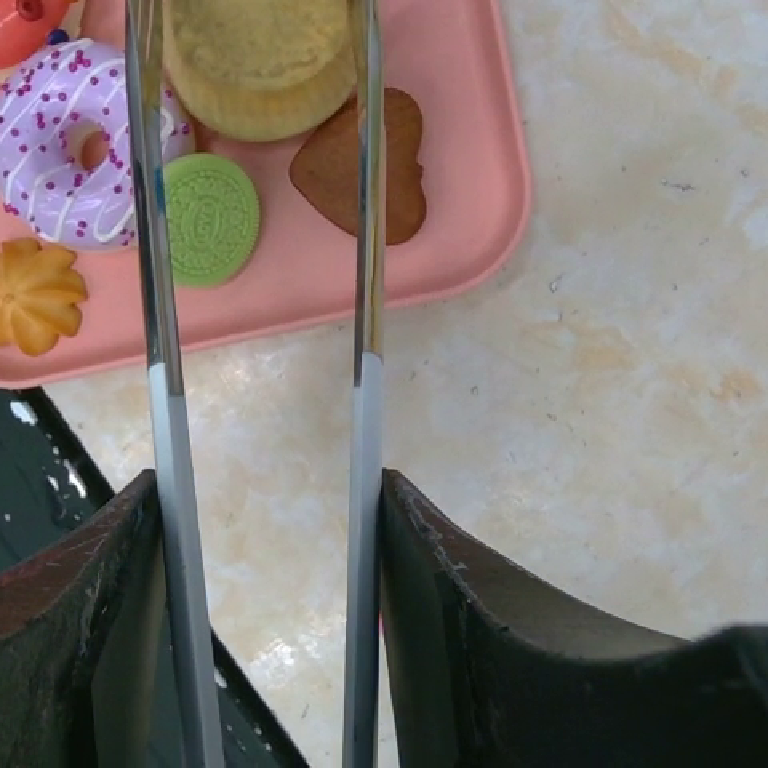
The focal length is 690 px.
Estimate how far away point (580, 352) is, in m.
0.243
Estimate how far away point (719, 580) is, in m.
0.246
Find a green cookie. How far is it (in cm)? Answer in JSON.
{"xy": [212, 220], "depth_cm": 22.9}
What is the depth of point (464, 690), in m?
0.075
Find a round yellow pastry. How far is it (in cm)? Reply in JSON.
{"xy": [256, 64], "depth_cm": 20.9}
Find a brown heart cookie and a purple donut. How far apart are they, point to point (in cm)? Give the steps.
Brown heart cookie: at (404, 172), depth ≈ 23.1 cm
Purple donut: at (74, 144), depth ≈ 23.3 cm
Difference in the image plane ≈ 11.2 cm
Depth difference = 23.3 - 23.1 = 0.2 cm
Total distance = √(difference in the image plane² + depth difference²) = √(11.2² + 0.2²) = 11.2 cm
